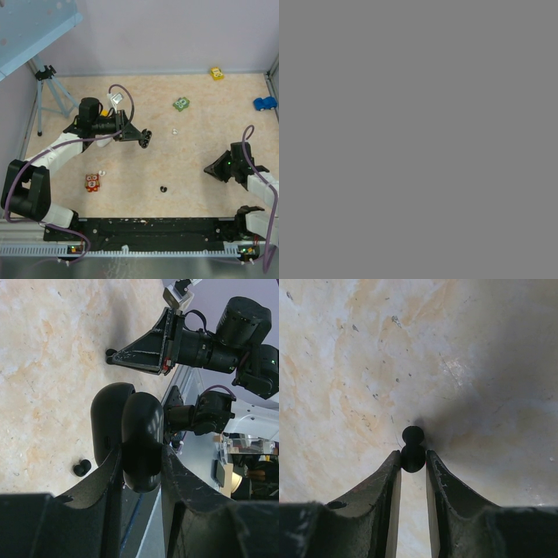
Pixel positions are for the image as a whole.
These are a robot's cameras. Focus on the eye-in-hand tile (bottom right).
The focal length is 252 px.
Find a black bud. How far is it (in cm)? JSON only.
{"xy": [413, 450], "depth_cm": 14.3}
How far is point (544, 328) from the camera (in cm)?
8.8
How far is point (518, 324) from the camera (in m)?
0.093
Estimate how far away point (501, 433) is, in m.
0.119
